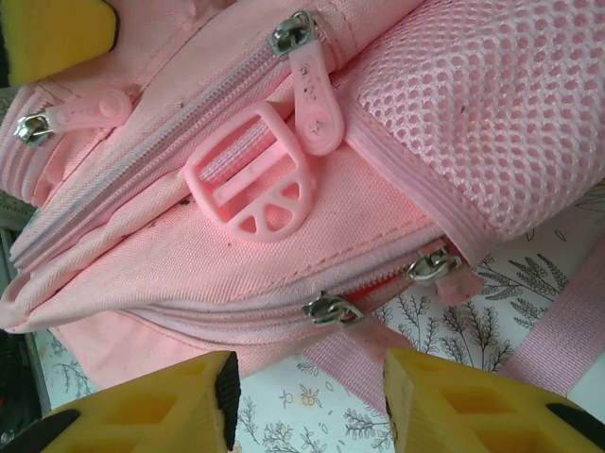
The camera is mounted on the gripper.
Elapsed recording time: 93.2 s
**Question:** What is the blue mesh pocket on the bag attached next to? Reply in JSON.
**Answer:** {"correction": "the mesh pocket is pink, not blue", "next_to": "a zip and the pink fabric of the bag"}

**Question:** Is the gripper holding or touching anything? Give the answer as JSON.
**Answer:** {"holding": null, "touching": "unclear", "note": "nothing is gripped between the two yellow fingers at the bottom"}

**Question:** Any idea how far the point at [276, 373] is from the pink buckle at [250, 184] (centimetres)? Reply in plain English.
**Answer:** I'd say 18.1 centimeters.

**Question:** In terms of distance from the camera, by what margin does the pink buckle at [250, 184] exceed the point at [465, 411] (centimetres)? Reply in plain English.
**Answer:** 3.5 centimeters farther.

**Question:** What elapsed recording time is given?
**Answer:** 93.2 s

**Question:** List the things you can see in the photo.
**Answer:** Pink bag, zips, plastic buckle, mesh pocket, strap, plant-patterned surface, yellow and black gripper fingers

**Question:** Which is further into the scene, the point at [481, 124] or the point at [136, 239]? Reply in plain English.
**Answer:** I'd go with the point at [136, 239].

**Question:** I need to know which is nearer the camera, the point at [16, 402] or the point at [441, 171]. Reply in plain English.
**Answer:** The point at [441, 171] is closer to the camera.

